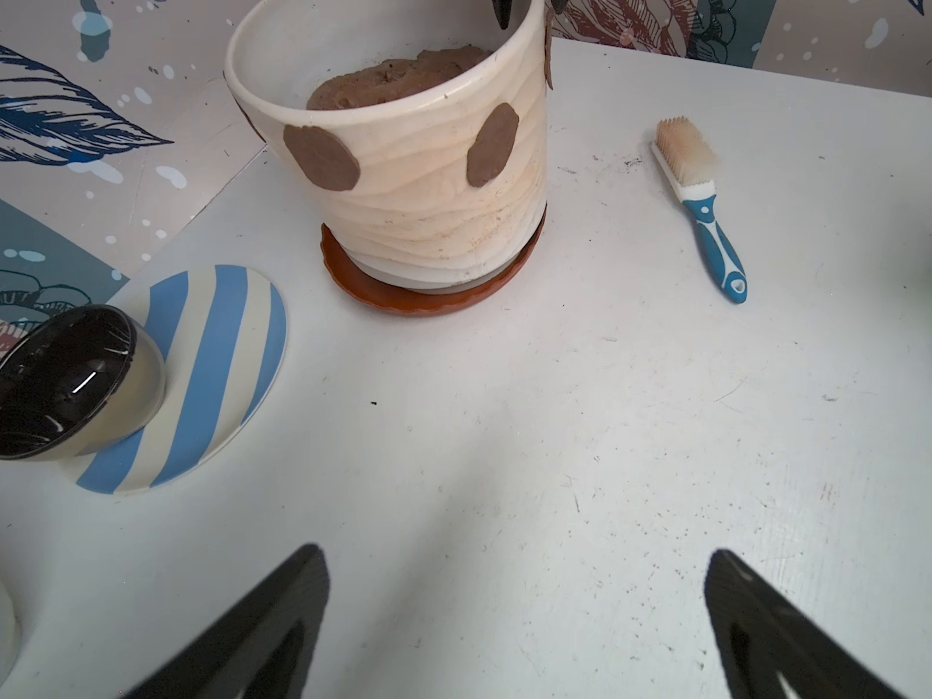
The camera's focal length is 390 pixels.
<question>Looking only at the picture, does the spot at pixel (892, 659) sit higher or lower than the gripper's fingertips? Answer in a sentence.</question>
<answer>In the picture, the spot at pixel (892, 659) appears lower than the gripper's fingertips.</answer>
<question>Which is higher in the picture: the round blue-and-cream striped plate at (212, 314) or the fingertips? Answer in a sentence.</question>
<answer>The round blue-and-cream striped plate at (212, 314) is higher in the picture.</answer>
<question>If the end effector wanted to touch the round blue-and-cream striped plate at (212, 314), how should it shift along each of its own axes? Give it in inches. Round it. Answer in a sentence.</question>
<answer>Measured from the fingertips in the gripper's own frame, the round blue-and-cream striped plate at (212, 314) lies 11 inches left, 2 inches down and 11 inches forward.</answer>
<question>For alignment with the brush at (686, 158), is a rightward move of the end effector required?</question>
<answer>Yes</answer>
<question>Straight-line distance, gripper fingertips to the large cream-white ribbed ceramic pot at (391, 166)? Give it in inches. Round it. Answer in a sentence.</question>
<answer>The distance separating the large cream-white ribbed ceramic pot from the fingertips is 8 inches.</answer>
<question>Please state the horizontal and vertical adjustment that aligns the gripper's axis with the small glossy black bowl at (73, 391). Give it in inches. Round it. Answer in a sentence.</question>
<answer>The alignment correction needed for the small glossy black bowl at (73, 391) in the tool frame is 14 inches left and 3 inches down.</answer>
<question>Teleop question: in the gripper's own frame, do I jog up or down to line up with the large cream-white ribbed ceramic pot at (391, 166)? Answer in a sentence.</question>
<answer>In the gripper's frame, pointing straight at the large cream-white ribbed ceramic pot at (391, 166) requires the gripper to move up.</answer>
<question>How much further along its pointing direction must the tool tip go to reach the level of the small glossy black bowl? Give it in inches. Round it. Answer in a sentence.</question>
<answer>In the gripper's forward direction, the gap from the tips to the small glossy black bowl measures 8 inches.</answer>
